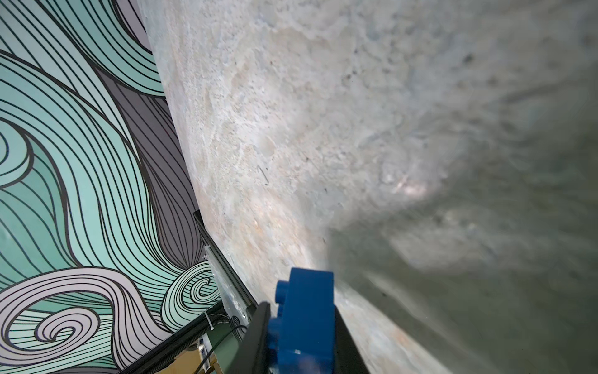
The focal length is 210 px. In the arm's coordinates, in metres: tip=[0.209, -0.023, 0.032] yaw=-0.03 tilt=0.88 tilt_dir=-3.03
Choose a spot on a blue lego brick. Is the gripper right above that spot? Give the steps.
Blue lego brick: at (310, 291)
Spot straight below the gripper: (333, 275)
Error right in the image ≈ 0.006 m, after correcting for the viewing angle (in raw pixels, the point is left of the landing spot)
Error up in the image ≈ 0.019 m, after correcting for the viewing angle (in raw pixels, the point is below the landing spot)
Image right, in the arm's axes = (cos(yaw), sin(yaw)) = (cos(-0.03), sin(-0.03)) = (1.000, -0.030)
Image up, in the arm's axes = (-sin(yaw), cos(yaw)) = (0.030, 1.000)
Move = error right × image right + error up × image up = 0.006 × (1.000, -0.030) + 0.019 × (0.030, 1.000) = (0.007, 0.019) m
New position = tip + move = (0.209, -0.023) + (0.007, 0.019) = (0.216, -0.004) m
Length of the move = √(0.007² + 0.019²) = 0.02025 m
Lined up (within 0.02 m)? 0.02025 ≥ 0.02, so no
